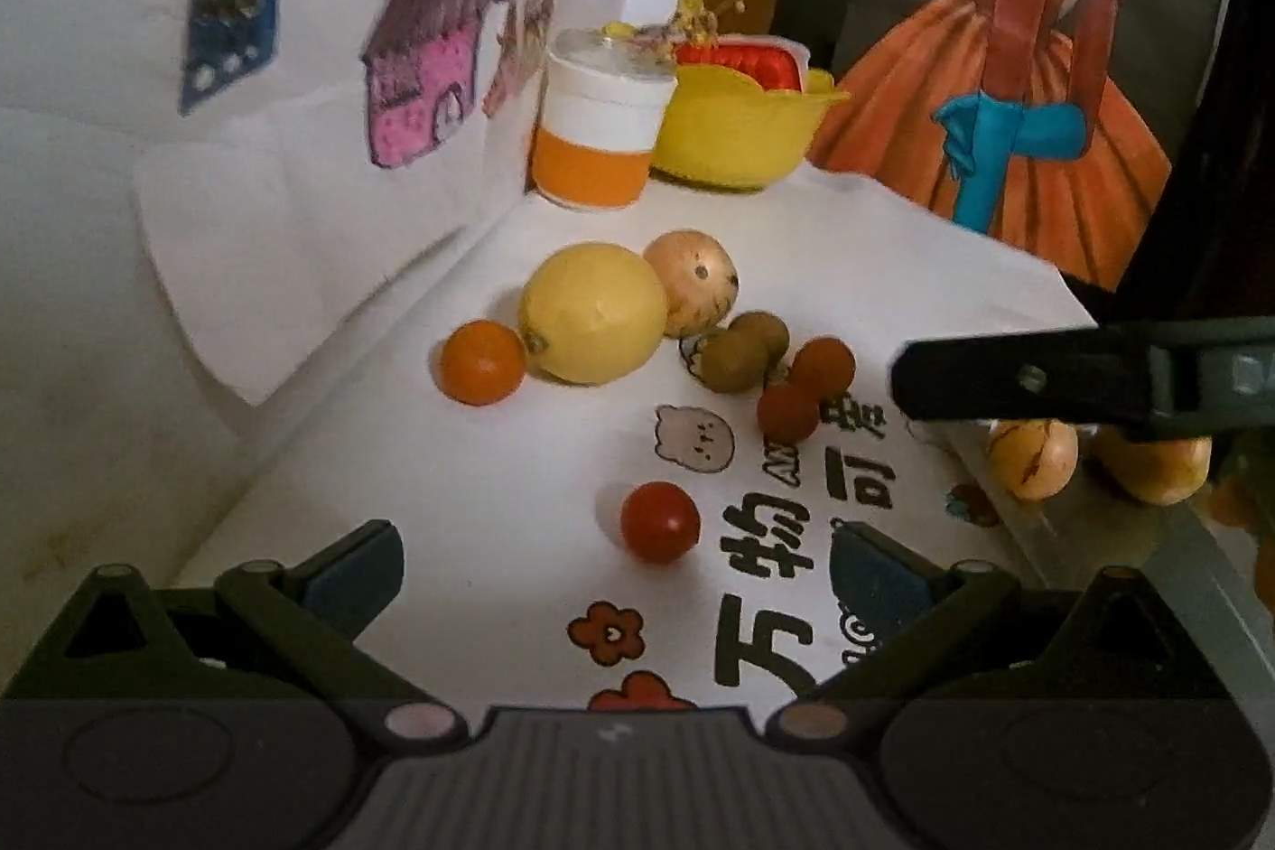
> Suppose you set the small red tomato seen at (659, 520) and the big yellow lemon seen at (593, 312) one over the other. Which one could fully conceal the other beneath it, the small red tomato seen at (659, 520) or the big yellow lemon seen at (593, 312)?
The big yellow lemon
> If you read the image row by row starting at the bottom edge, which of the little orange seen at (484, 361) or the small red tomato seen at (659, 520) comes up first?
The small red tomato
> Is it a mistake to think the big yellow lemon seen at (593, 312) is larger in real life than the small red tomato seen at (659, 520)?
No
